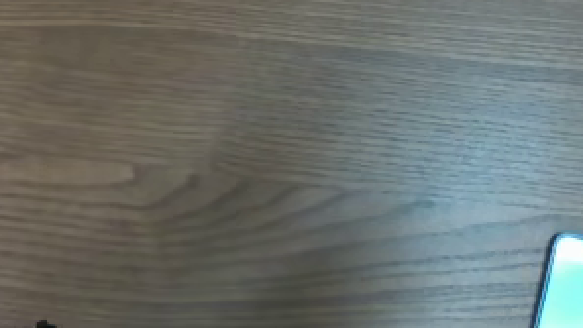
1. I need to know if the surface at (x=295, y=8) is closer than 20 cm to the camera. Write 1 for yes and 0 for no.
0
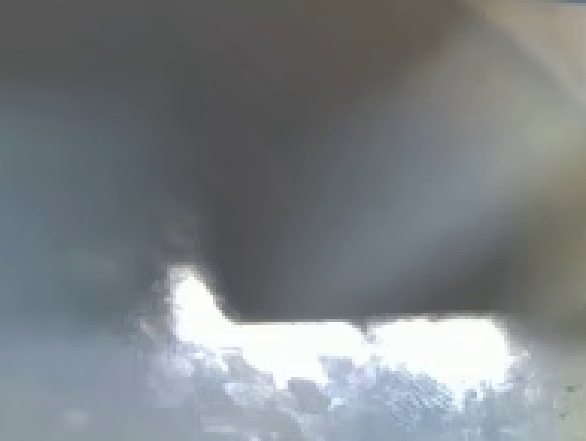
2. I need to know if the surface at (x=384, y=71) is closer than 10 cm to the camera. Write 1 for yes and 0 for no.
1
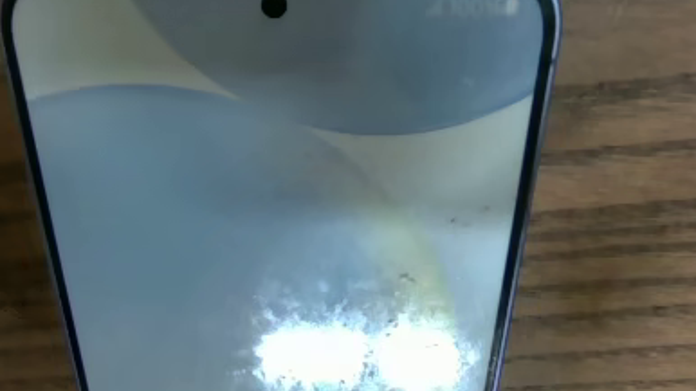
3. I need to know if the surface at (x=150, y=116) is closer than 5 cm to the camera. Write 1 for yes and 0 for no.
0
